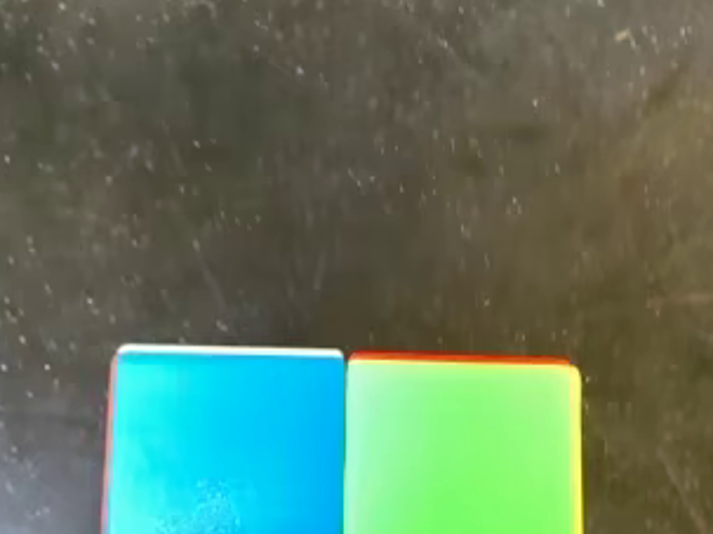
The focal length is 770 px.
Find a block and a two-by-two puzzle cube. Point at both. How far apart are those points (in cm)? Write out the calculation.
Block: pixel (227, 415), depth ≈ 7.9 cm
Two-by-two puzzle cube: pixel (340, 492), depth ≈ 7.8 cm
Offset across the image ≈ 1.4 cm
Depth offset = 7.9 - 7.8 = 0.1 cm
Distance = √(offset across the image² + depth offset²) = √(1.4² + 0.1²) = 1.4 cm
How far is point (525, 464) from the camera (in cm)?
8.0
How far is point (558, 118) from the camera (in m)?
0.18
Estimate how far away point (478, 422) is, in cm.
8.0
